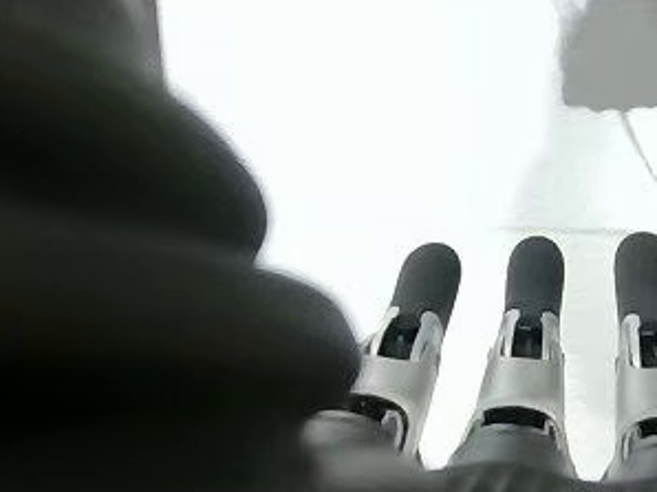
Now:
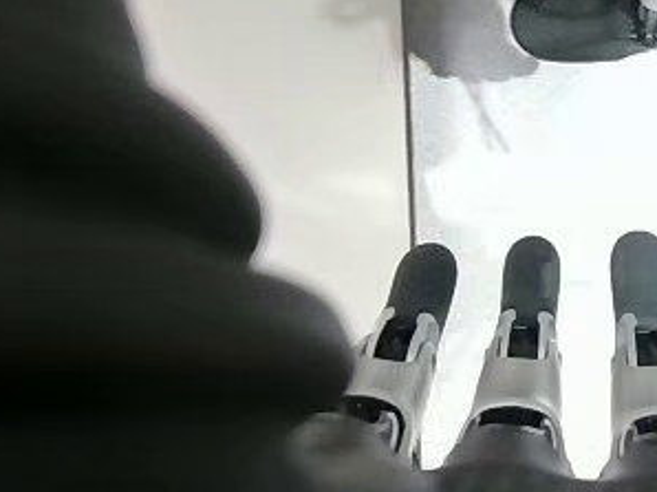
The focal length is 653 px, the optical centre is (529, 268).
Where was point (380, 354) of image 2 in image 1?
on the gripper
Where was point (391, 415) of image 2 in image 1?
on the gripper
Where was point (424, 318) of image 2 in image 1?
on the gripper
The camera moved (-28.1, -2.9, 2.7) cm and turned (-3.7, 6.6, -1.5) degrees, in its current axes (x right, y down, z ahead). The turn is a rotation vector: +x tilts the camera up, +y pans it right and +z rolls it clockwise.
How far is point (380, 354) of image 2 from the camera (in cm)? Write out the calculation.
Match in image 1: it moves with the camera, so can't triangulate
Depth ≈ 11.0 cm
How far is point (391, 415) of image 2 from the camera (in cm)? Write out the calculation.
Match in image 1: it moves with the camera, so can't triangulate
Depth ≈ 9.6 cm
